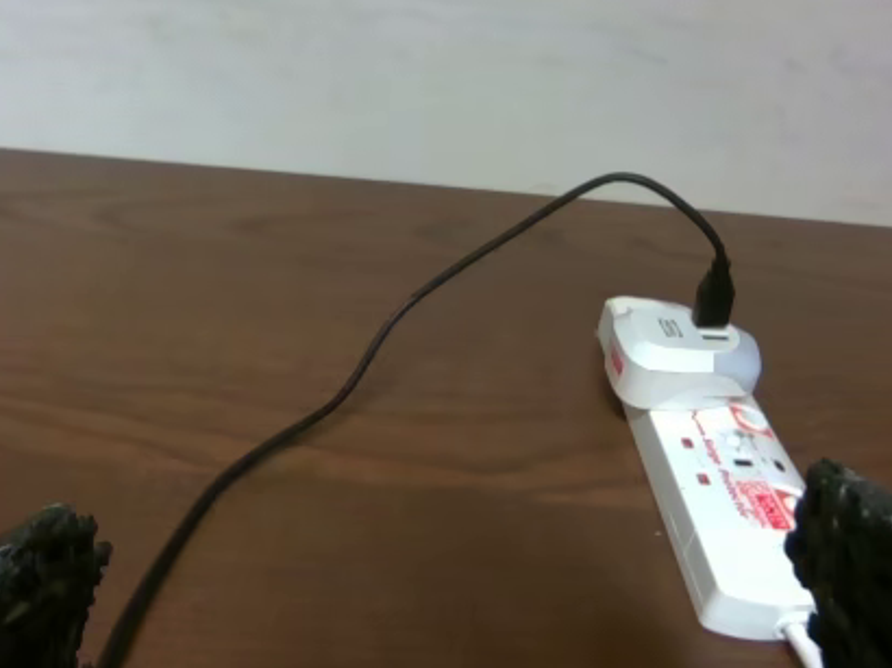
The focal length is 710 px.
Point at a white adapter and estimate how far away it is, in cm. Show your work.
Position in the image: (682, 368)
Opposite edges: (661, 304), (784, 636)
Apparent size = √((784 − 661)² + (636 − 304)²) = 354 px
Real size ≈ 15.5 cm
Depth = focal length × real size / apparent size = 710 × 15.5 / 354 = 31.1 cm
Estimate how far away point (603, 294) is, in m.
0.486
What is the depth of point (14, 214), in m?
0.516
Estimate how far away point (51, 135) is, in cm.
60.9
